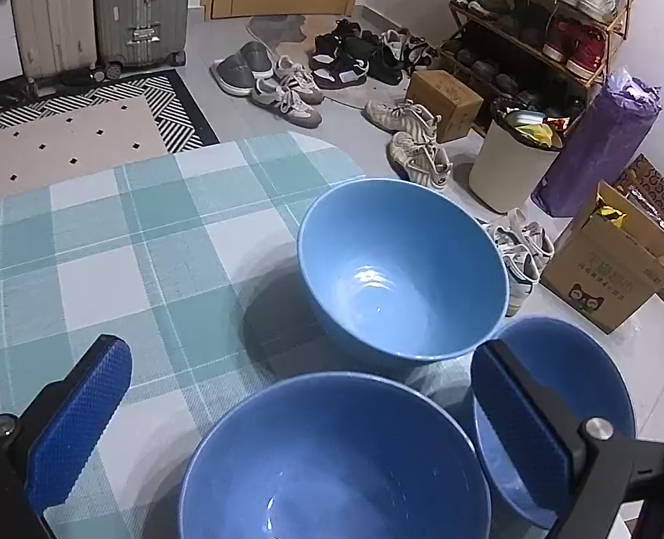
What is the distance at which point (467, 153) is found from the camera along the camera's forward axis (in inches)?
68.35

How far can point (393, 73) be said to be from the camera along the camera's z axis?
187.6 cm

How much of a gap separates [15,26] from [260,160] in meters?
1.486

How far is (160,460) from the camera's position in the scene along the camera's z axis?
0.966ft

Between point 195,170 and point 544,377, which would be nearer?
point 544,377

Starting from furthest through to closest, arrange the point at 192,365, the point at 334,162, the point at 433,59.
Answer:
the point at 433,59, the point at 334,162, the point at 192,365

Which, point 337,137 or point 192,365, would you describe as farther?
point 337,137

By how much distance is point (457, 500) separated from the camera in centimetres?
25.4

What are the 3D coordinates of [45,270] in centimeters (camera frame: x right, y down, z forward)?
(-30.9, 1.0, 36.2)

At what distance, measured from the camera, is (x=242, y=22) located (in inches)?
84.35

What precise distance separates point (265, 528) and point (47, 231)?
1.282 feet

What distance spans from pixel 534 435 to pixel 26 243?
1.623ft

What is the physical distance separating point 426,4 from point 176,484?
250.9 cm

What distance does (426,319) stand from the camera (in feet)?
1.361

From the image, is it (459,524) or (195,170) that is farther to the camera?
(195,170)

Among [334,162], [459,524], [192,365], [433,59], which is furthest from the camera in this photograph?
[433,59]

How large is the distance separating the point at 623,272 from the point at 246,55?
1.807m

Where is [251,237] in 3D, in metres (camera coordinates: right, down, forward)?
(-0.092, -0.036, 0.457)

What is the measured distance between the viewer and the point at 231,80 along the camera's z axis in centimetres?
159.5

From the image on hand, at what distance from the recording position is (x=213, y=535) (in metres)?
0.212

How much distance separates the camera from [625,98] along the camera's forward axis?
107.0cm

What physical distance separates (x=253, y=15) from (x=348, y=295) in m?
2.512

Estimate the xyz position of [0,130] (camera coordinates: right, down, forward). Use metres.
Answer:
(-1.365, -0.533, 1.189)
